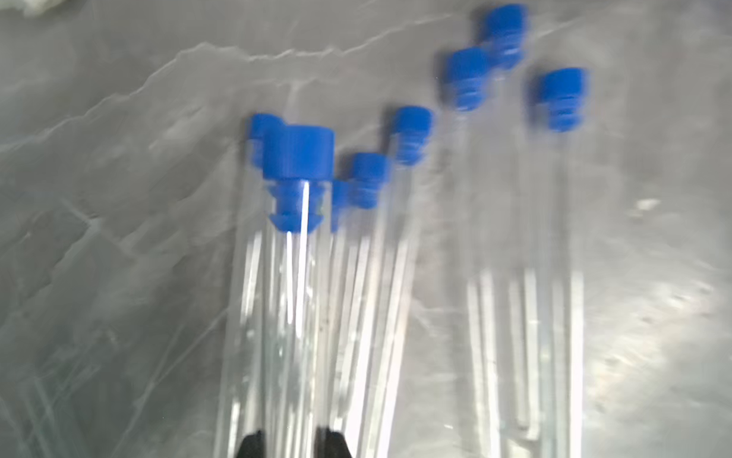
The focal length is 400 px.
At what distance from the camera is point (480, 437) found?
16.9 cm

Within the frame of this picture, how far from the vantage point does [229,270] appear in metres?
0.175

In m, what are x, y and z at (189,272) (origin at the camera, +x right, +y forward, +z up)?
(-0.082, 0.175, -0.019)

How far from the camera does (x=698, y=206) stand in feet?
0.569

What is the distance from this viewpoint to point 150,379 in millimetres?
173

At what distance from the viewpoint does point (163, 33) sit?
183 millimetres

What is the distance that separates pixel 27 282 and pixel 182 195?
92mm

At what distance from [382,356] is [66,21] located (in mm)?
222

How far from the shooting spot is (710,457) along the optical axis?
16.8 centimetres

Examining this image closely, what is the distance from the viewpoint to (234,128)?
179mm

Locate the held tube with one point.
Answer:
[296,314]

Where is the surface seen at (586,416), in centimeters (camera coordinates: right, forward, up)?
(8.3, 17.0, -6.8)

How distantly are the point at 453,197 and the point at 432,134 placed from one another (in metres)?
0.027

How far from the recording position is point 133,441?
0.171m

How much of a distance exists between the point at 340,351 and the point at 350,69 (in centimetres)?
11.6
